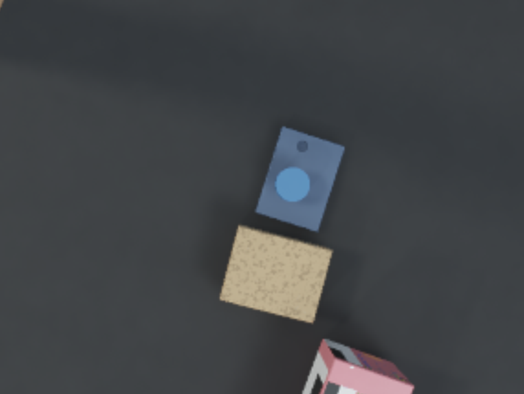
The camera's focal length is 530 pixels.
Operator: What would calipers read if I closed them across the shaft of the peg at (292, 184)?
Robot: approximately 1.1 in
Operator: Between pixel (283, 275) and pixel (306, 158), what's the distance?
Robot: approximately 3.9 in
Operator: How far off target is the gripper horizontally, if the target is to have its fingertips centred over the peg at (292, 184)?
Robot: approximately 3.0 in
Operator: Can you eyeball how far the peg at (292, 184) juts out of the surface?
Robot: approximately 0.6 in
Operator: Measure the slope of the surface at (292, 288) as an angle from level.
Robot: approximately 0°
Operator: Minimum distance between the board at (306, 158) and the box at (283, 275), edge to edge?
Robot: approximately 0.4 in
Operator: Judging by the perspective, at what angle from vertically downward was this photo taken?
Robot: approximately 2°
